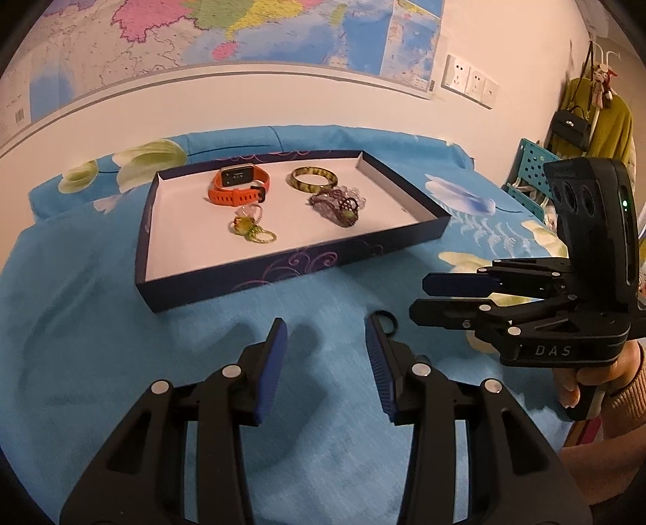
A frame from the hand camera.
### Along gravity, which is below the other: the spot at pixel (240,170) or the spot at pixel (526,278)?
The spot at pixel (240,170)

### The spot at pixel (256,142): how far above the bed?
2.0 centimeters

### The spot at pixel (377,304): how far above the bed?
0.0 centimeters

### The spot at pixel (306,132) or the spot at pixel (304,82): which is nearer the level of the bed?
The spot at pixel (306,132)

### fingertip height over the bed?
3.1 centimeters

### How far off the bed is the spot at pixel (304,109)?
6.8 centimeters

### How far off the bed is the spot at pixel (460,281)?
3.5 centimeters

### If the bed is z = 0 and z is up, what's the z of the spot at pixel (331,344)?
0.0 centimeters

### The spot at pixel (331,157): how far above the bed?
1.6 centimeters

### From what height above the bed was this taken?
14.6 centimeters

